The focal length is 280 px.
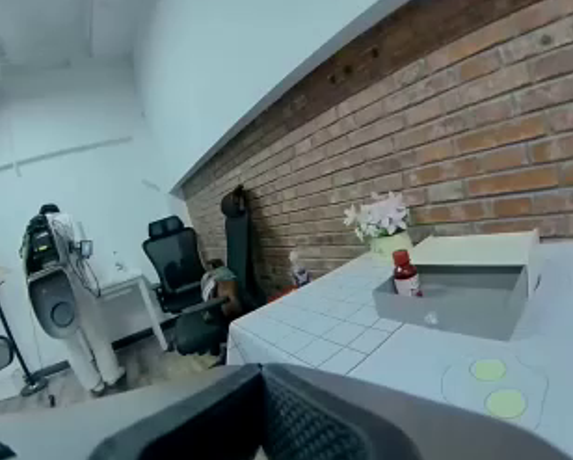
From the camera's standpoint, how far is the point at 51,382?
1921 mm

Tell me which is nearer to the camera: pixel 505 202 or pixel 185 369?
pixel 505 202

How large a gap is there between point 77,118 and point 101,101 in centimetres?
32.6

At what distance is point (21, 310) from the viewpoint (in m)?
1.969

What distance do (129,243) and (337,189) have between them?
2.387 meters

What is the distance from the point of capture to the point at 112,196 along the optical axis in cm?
256.1

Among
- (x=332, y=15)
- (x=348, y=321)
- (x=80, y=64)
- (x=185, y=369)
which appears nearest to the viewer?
(x=348, y=321)

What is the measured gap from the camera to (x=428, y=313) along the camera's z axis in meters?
0.427

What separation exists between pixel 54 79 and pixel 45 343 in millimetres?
2799

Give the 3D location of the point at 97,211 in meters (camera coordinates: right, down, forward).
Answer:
(-1.903, -0.192, 2.473)

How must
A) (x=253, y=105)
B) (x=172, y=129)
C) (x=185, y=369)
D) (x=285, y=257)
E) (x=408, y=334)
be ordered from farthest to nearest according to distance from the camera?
1. (x=172, y=129)
2. (x=185, y=369)
3. (x=285, y=257)
4. (x=253, y=105)
5. (x=408, y=334)

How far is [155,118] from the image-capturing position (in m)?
2.457

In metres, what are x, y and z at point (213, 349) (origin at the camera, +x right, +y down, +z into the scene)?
(-0.404, 0.671, 1.467)

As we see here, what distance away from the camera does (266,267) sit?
1.767 m

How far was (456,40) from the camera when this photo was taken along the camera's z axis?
1.929 ft

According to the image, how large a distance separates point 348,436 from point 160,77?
2.585m

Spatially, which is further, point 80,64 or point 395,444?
point 80,64

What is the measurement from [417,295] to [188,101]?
70.00 inches

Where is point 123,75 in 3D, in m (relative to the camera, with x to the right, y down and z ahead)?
(-1.833, -1.787, 2.665)

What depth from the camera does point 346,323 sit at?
1.756 feet

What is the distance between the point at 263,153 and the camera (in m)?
1.439

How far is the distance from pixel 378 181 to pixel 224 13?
3.415 feet

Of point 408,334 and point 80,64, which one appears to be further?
point 80,64
